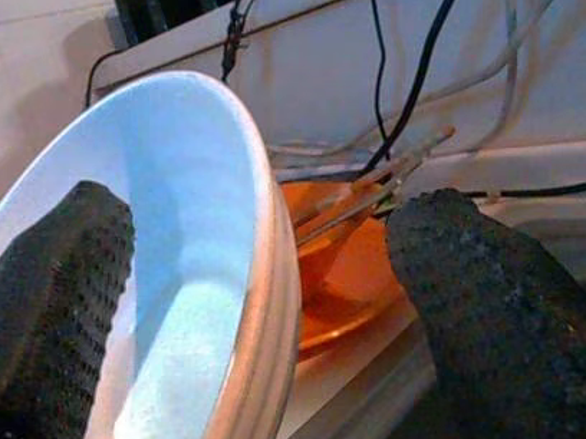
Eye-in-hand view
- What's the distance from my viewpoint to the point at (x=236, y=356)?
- Around 10.0 cm.
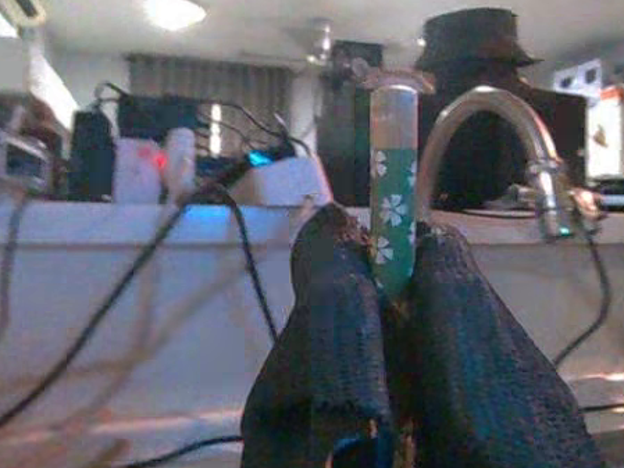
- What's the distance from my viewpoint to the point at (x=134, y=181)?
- Around 51.7 cm.
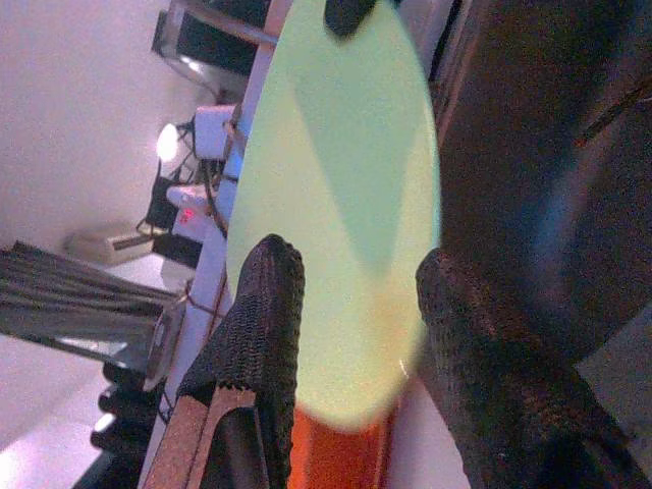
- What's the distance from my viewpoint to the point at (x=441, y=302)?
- Around 8.5 cm.
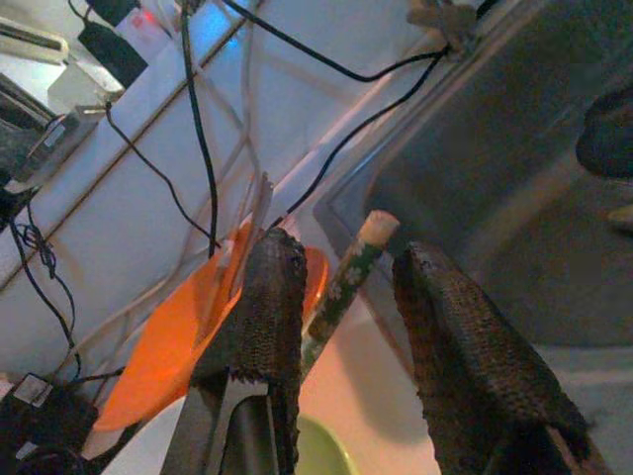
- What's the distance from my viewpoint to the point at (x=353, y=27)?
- Around 44.9 cm.
